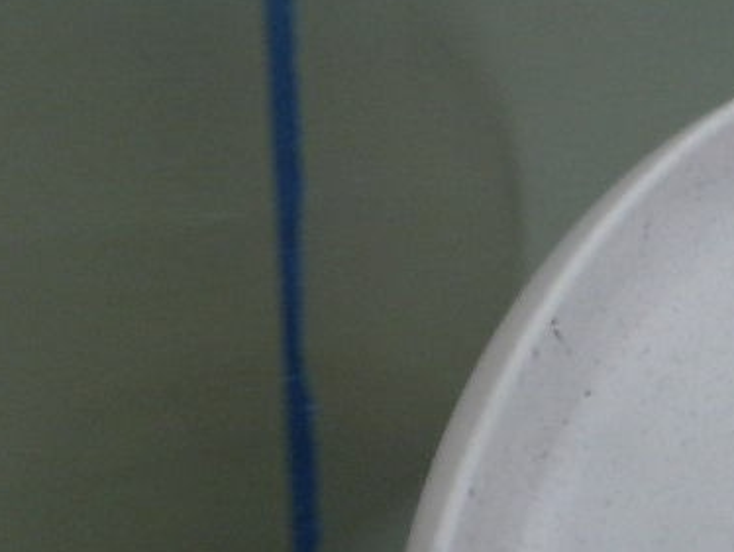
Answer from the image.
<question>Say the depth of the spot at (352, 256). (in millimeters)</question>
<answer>283</answer>
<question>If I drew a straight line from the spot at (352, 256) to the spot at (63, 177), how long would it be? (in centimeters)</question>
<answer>9</answer>
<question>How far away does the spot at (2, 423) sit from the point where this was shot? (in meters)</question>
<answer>0.25</answer>
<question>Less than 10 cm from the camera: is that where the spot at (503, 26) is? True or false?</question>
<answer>false</answer>
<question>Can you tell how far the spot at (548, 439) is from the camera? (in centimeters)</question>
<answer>18</answer>
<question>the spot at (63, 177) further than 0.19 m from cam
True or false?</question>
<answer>true</answer>
